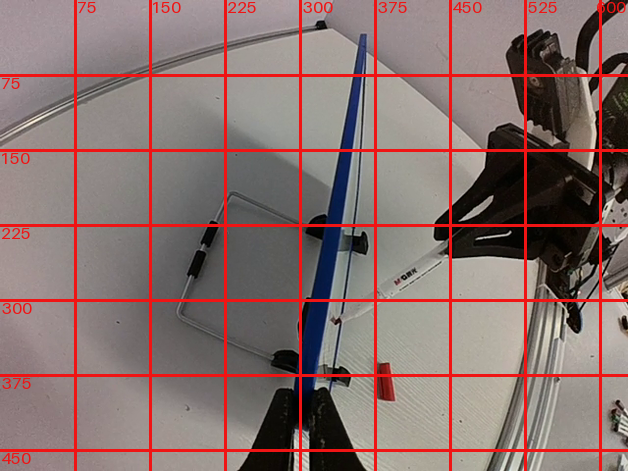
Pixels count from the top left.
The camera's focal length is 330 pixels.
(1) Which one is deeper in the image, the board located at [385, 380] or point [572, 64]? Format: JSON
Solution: {"value": "board located at [385, 380]"}
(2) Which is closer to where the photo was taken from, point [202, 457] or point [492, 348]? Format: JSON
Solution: {"value": "point [202, 457]"}
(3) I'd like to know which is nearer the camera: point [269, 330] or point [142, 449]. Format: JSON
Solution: {"value": "point [142, 449]"}
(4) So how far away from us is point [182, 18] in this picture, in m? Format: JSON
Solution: {"value_m": 0.446}
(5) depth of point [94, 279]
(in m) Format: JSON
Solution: {"value_m": 0.268}
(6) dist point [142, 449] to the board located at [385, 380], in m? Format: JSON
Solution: {"value_m": 0.243}
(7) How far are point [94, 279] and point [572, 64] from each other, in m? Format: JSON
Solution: {"value_m": 0.387}
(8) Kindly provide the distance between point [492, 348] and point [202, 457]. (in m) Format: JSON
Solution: {"value_m": 0.392}
